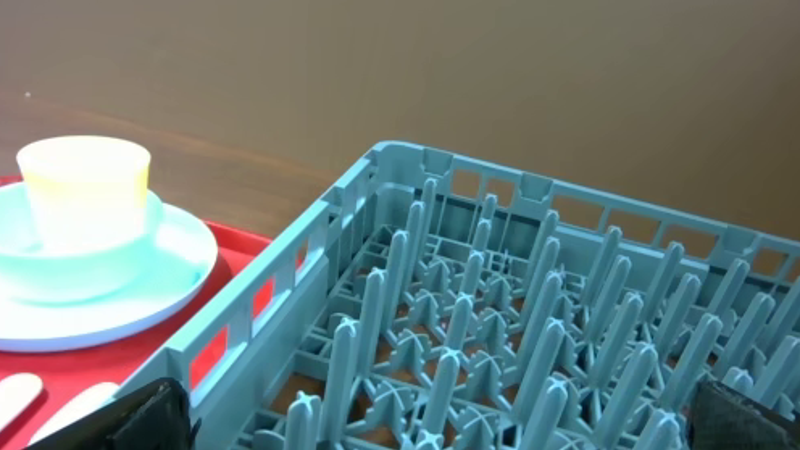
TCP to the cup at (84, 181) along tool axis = 232 mm.
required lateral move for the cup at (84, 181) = Left.
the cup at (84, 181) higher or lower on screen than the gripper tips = Higher.
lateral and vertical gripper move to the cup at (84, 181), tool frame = Left by 225 mm; down by 47 mm.
